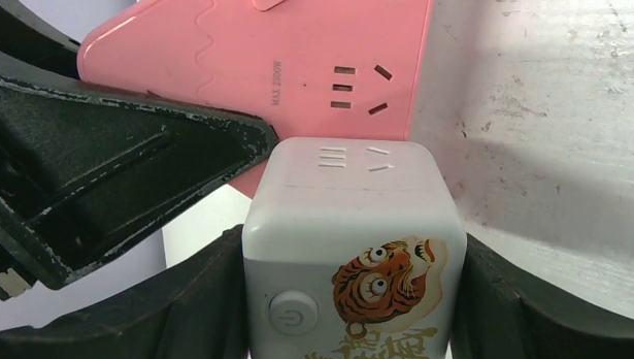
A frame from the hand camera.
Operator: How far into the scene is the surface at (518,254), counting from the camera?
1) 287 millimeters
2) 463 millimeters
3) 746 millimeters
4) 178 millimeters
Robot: 4)
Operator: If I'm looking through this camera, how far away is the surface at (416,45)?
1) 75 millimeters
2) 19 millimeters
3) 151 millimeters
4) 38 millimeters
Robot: 3)
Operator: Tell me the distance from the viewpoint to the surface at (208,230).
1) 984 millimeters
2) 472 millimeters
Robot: 2)
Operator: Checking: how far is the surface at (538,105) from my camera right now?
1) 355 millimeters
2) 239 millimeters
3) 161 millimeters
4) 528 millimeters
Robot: 3)
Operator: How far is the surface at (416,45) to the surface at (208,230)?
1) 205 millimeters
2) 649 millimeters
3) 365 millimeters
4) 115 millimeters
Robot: 3)
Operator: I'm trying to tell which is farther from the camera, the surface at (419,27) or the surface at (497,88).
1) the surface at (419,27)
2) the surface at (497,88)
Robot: 2)
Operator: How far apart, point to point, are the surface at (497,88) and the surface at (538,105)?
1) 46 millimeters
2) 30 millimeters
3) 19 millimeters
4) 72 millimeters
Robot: 3)
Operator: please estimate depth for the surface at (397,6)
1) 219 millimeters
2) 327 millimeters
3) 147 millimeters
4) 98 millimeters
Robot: 3)
